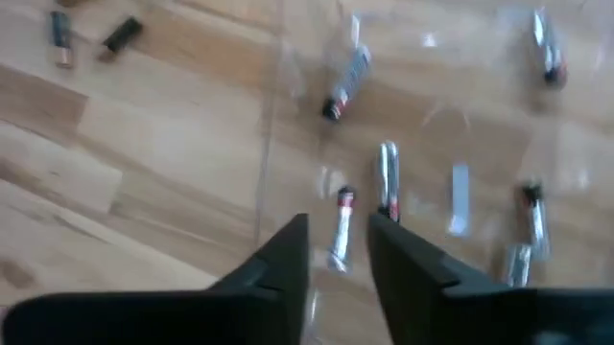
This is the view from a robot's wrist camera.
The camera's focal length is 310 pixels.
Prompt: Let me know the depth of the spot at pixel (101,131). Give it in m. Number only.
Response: 0.239

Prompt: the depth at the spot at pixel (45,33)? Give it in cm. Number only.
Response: 24.9

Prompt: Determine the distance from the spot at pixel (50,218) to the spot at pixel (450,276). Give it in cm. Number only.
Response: 29.6

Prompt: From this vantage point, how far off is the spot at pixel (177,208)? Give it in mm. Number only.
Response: 229

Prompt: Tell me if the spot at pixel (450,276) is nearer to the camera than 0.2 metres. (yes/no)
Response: Yes

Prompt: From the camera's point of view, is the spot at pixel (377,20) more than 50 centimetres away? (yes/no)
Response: No

